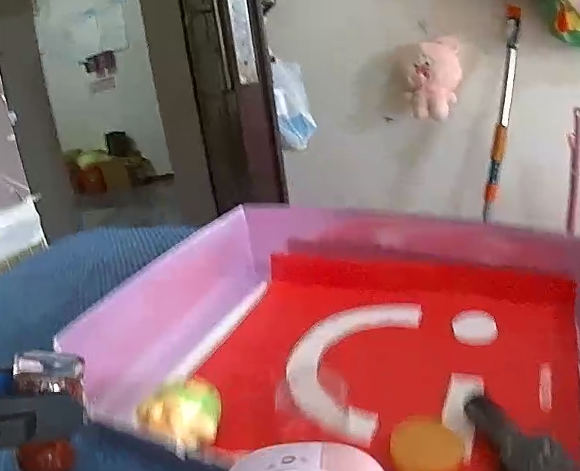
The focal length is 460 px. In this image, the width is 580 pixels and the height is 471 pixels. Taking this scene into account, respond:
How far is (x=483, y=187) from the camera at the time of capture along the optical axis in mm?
1265

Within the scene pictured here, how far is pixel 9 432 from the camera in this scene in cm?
12.5

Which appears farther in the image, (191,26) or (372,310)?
(191,26)

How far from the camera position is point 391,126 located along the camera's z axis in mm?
1332

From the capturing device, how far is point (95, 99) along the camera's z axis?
4.378 m

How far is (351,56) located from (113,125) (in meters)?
3.705

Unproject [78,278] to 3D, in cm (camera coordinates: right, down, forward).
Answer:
(-25.5, 3.9, 51.7)

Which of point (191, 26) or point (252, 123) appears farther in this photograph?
point (191, 26)

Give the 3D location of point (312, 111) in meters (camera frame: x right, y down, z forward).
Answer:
(0.067, -0.400, 1.437)

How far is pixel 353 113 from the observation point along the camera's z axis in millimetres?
1372

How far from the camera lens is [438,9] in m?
1.131

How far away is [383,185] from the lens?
4.648 feet

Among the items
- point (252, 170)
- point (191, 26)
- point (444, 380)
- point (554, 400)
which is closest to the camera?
point (554, 400)

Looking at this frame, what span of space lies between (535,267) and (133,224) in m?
3.409

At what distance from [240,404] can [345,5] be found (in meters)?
1.278

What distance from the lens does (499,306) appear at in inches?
12.61

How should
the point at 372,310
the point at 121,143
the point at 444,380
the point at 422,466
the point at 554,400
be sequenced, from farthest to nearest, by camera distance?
the point at 121,143 > the point at 372,310 > the point at 444,380 > the point at 554,400 > the point at 422,466

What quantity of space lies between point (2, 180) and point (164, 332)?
2.098 feet

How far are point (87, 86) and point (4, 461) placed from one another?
15.958 ft

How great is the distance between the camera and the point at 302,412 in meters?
0.254

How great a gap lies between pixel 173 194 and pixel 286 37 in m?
2.713

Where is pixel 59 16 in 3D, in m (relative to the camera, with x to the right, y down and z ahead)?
(-2.389, -2.558, 4.161)

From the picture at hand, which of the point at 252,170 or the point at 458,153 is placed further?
the point at 458,153
